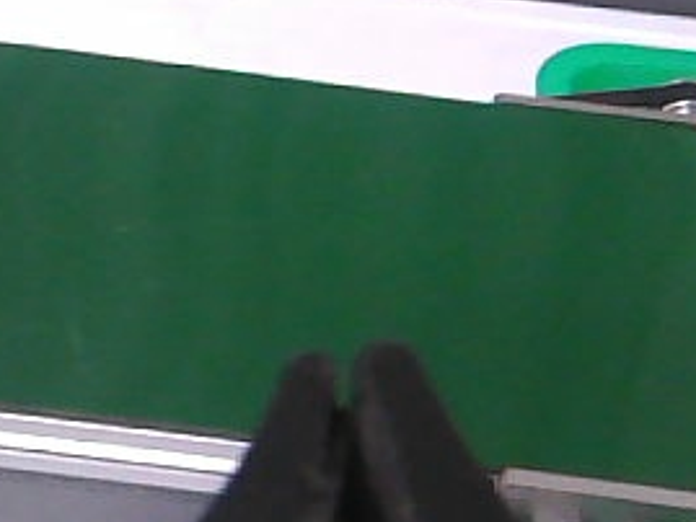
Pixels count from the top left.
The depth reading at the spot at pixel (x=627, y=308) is 36 centimetres.
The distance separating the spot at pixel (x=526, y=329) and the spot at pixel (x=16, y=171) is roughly 16 centimetres.
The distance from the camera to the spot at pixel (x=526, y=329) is 35 centimetres.
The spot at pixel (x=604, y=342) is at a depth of 35 centimetres.
